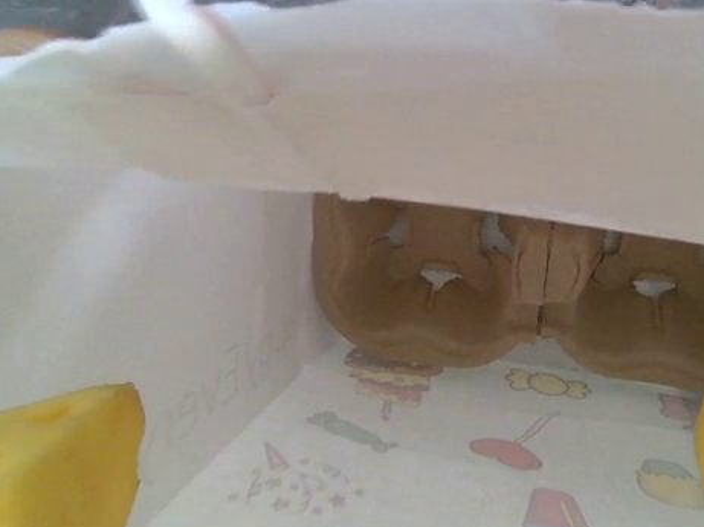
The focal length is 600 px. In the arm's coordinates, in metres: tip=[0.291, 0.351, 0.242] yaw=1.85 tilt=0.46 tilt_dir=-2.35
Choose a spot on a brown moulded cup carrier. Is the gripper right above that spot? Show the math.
Brown moulded cup carrier: pixel (553, 303)
Going straight down, the gripper lands at: (514, 247)
Offset right in the picture ≈ 0.017 m
Offset up in the picture ≈ -0.027 m
Picture right, in the arm's axes = (cos(yaw), sin(yaw)) = (cos(1.85), sin(1.85)) = (-0.276, 0.961)
Picture up, in the arm's axes = (-sin(yaw), cos(yaw)) = (-0.961, -0.276)
Move = offset right × picture right + offset up × picture up = 0.017 × (-0.276, 0.961) + (-0.027) × (-0.961, -0.276) = (0.021, 0.024) m
Goal = tip + move = (0.291, 0.351) + (0.021, 0.024) = (0.312, 0.375) m
Length of the move = √(0.021² + 0.024²) = 0.032 m
Lined up (within 0.02 m)? 0.032 ≥ 0.02, so no
